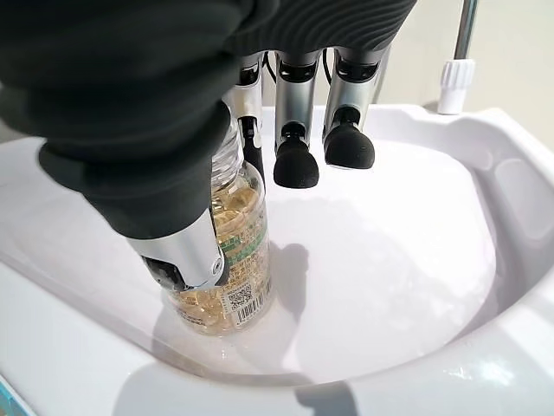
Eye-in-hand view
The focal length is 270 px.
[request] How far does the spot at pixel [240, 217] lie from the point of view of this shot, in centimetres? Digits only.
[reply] 8.7
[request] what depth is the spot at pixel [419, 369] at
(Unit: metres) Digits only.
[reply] 0.083
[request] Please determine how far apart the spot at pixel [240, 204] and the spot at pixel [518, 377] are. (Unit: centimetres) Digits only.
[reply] 9.7
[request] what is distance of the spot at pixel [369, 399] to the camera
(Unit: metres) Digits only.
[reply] 0.079
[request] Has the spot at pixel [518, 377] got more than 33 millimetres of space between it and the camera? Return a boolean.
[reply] true
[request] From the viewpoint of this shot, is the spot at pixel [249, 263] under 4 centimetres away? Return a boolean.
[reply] false
